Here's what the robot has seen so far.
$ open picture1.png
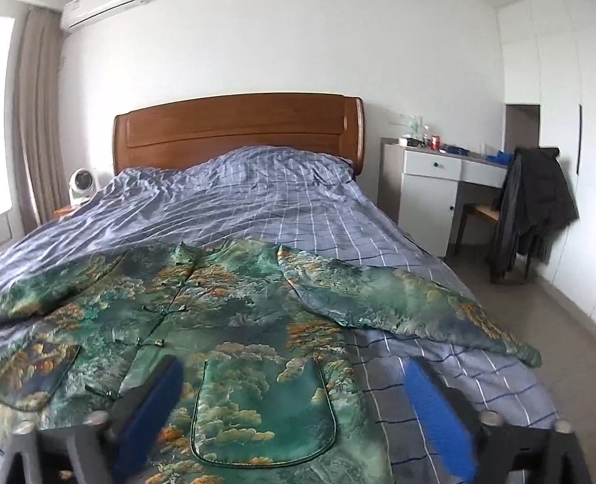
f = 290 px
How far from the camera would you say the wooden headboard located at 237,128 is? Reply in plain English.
Seen from the camera, the wooden headboard located at 237,128 lies at a depth of 1.85m.
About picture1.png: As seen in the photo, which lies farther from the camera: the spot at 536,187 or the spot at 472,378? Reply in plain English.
Checking the spot at 536,187 against the spot at 472,378, the farther from the camera turns out to be the spot at 536,187.
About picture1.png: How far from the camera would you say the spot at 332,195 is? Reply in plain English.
The camera is separated from the spot at 332,195 by 1.35m.
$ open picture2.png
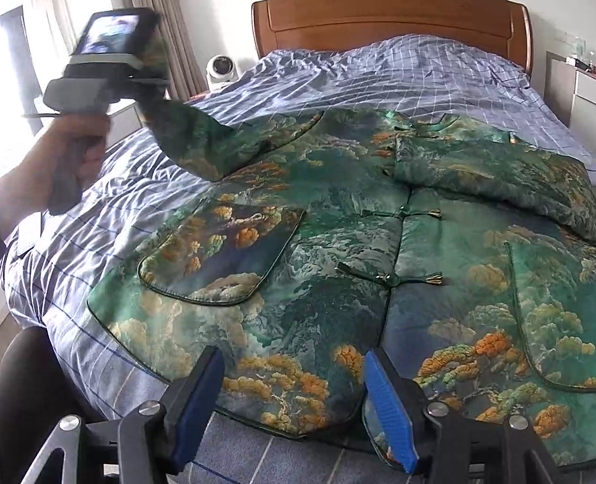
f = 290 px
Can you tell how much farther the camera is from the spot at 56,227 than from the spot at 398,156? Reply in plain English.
From the viewpoint, the spot at 56,227 is farther than the spot at 398,156 by approximately 0.07m.
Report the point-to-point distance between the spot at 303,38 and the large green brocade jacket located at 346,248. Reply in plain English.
Measured in 3D, the distance from the spot at 303,38 to the large green brocade jacket located at 346,248 is 1.94m.
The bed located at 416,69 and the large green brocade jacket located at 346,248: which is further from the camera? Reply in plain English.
Ranking the bed located at 416,69 and the large green brocade jacket located at 346,248 by depth, the farther comes out as the bed.
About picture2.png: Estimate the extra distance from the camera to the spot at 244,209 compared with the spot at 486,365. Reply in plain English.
From the viewpoint, the spot at 244,209 is farther than the spot at 486,365 by approximately 0.18m.
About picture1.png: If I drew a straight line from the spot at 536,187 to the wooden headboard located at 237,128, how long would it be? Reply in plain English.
Straight-line distance, the spot at 536,187 to the wooden headboard located at 237,128: 1.95m.
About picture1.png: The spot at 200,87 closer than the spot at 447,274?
Nope.
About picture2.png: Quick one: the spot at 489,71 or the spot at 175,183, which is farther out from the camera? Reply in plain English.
From the camera's viewpoint, the farther of the spot at 175,183 and the spot at 489,71 is the spot at 489,71.
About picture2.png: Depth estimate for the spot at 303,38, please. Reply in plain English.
The spot at 303,38 sits 1.61m from the camera.
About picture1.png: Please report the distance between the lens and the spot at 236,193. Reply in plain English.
The estimated depth of the spot at 236,193 from the camera is 1.40m.
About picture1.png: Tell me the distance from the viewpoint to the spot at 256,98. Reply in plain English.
The spot at 256,98 has a depth from the camera of 1.82m.
